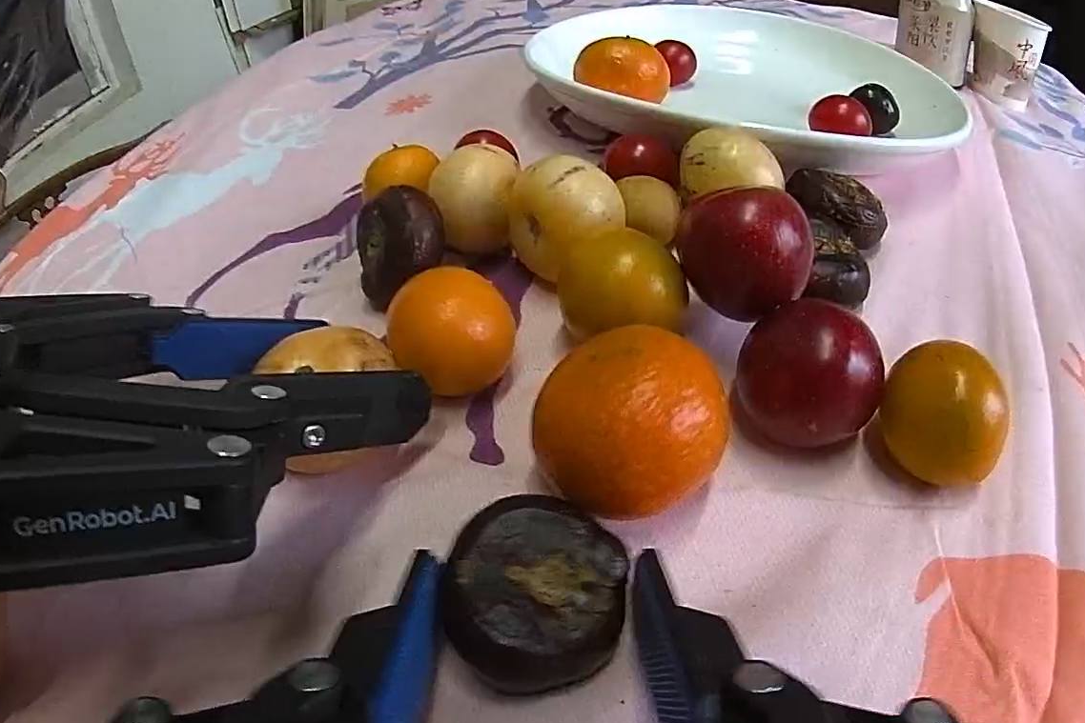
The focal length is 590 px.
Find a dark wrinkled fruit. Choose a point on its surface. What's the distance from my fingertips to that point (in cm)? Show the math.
Where the fingertips would meet: at (543, 580), depth ≈ 12.9 cm
Dark wrinkled fruit: at (532, 592), depth ≈ 11.0 cm
Ahead = object depth - fingertip depth = 11.0 - 12.9 = -1.9 cm
Right of the fingertips ≈ -0.2 cm
Down from the fingertips ≈ -0.3 cm
Straight-line distance = sqrt(ahead^2 + right^2 + down^2) = sqrt((-1.9)^2 + (-0.2)^2 + (-0.3)^2) = 1.9 cm
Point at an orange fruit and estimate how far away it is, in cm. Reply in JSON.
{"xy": [632, 415], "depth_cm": 11.7}
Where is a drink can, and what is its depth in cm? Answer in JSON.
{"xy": [934, 7], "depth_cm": 28.6}
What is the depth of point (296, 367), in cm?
14.7
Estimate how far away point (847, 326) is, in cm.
12.9
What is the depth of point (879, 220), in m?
0.19
